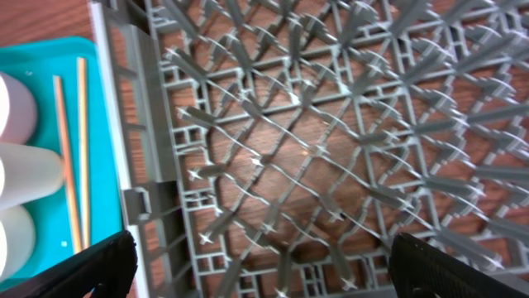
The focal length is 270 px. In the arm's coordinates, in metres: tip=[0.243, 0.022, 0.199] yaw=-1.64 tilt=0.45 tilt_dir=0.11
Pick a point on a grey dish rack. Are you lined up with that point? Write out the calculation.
Grey dish rack: at (476, 21)
Going straight down, the gripper lands at: (279, 183)
Offset right in the image ≈ 0.202 m
Offset up in the image ≈ 0.169 m
Image right, in the arm's axes = (cos(yaw), sin(yaw)) = (cos(-1.64), sin(-1.64)) = (-0.069, -0.998)
Image up, in the arm's axes = (-sin(yaw), cos(yaw)) = (0.998, -0.069)
Move = offset right × image right + offset up × image up = 0.202 × (-0.069, -0.998) + 0.169 × (0.998, -0.069) = (0.155, -0.213) m
Target = tip + move = (0.243, 0.022) + (0.155, -0.213) = (0.398, -0.191) m
Distance to move = √(0.155² + (-0.213)²) = 0.263 m
Lined up (within 0.02 m)? 0.263 ≥ 0.02, so no
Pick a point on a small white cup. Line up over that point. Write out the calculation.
Small white cup: at (31, 174)
Going straight down, the gripper lands at: (279, 183)
Offset right in the image ≈ -0.258 m
Offset up in the image ≈ 0.009 m
Image right, in the arm's axes = (cos(yaw), sin(yaw)) = (cos(-1.64), sin(-1.64)) = (-0.069, -0.998)
Image up, in the arm's axes = (-sin(yaw), cos(yaw)) = (0.998, -0.069)
Move = offset right × image right + offset up × image up = -0.258 × (-0.069, -0.998) + 0.009 × (0.998, -0.069) = (0.027, 0.257) m
Target = tip + move = (0.243, 0.022) + (0.027, 0.257) = (0.270, 0.279) m
Distance to move = √(0.027² + 0.257²) = 0.258 m
Lined up already (within 0.02 m)? 0.258 ≥ 0.02, so no
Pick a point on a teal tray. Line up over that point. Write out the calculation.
Teal tray: at (31, 61)
Going straight down, the gripper lands at: (279, 183)
Offset right in the image ≈ -0.322 m
Offset up in the image ≈ 0.150 m
Image right, in the arm's axes = (cos(yaw), sin(yaw)) = (cos(-1.64), sin(-1.64)) = (-0.069, -0.998)
Image up, in the arm's axes = (-sin(yaw), cos(yaw)) = (0.998, -0.069)
Move = offset right × image right + offset up × image up = -0.322 × (-0.069, -0.998) + 0.150 × (0.998, -0.069) = (0.172, 0.311) m
Target = tip + move = (0.243, 0.022) + (0.172, 0.311) = (0.415, 0.333) m
Distance to move = √(0.172² + 0.311²) = 0.355 m
Lined up already (within 0.02 m)? 0.355 ≥ 0.02, so no
